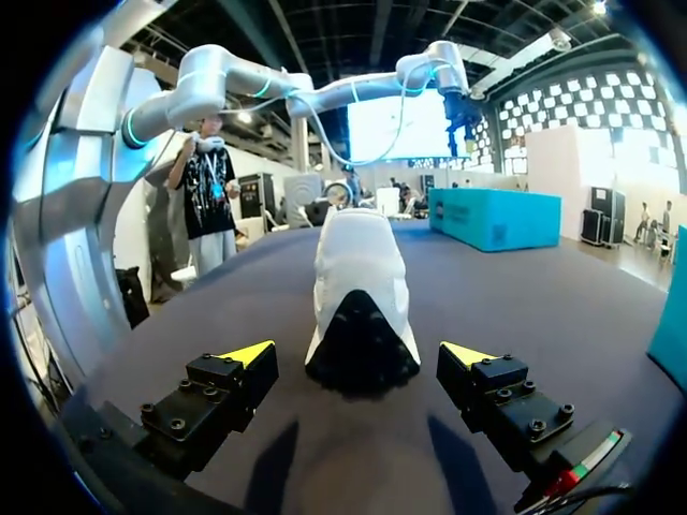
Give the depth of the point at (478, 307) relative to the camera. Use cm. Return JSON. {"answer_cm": 24.3}
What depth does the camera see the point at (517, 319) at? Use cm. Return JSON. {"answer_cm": 20.3}
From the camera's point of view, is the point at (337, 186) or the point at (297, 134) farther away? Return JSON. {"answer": "point at (297, 134)"}
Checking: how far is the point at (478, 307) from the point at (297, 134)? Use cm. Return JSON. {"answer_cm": 627.0}
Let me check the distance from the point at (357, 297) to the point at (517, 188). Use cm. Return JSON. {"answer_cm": 642.1}
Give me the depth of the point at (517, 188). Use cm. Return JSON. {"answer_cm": 459.1}
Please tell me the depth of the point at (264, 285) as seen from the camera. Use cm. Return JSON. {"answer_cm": 35.5}
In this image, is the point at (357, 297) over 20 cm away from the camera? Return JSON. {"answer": false}
